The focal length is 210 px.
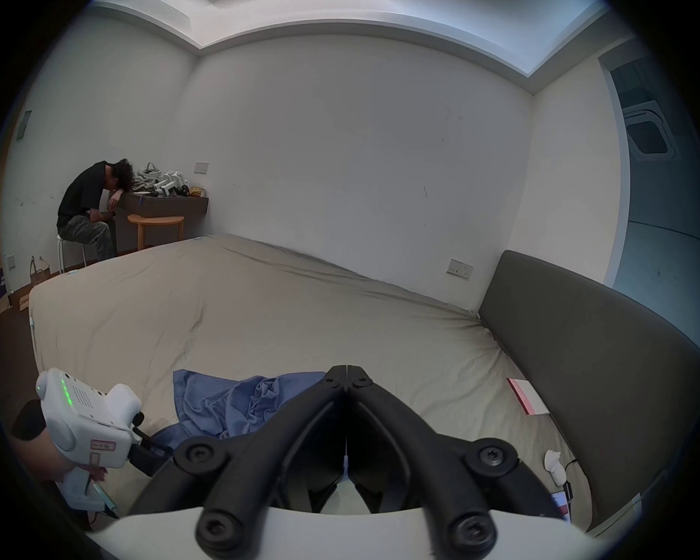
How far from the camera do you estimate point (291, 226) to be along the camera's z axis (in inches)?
55.03

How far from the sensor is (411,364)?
0.65 metres

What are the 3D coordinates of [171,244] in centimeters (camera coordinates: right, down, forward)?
(-105.1, -20.5, 94.8)

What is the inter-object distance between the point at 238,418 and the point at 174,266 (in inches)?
32.05

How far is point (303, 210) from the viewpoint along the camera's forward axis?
53.43 inches

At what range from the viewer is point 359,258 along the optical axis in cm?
139.1

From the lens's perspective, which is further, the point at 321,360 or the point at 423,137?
the point at 423,137

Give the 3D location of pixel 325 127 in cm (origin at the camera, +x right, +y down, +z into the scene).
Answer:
(-16.4, -101.5, 117.4)

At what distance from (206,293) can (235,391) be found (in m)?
0.47

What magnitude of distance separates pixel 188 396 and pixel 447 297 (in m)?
1.47

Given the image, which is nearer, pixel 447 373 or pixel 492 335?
pixel 447 373

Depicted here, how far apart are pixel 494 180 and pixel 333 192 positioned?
1.09 metres

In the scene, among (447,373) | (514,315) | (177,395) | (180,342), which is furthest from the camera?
(514,315)

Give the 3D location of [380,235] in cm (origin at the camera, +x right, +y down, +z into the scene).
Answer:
(19.6, -28.3, 133.1)

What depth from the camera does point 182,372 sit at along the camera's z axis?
342 millimetres

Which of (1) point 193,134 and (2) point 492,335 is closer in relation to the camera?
(2) point 492,335

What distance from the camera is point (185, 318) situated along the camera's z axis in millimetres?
508

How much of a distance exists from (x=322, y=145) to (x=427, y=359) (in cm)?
136.1

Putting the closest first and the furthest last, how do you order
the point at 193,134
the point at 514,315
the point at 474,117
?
1. the point at 514,315
2. the point at 474,117
3. the point at 193,134

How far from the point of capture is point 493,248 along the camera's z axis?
121.8cm

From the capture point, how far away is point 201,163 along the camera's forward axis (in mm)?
1354

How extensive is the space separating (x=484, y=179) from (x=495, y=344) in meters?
1.03

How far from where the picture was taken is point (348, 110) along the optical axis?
111.6cm
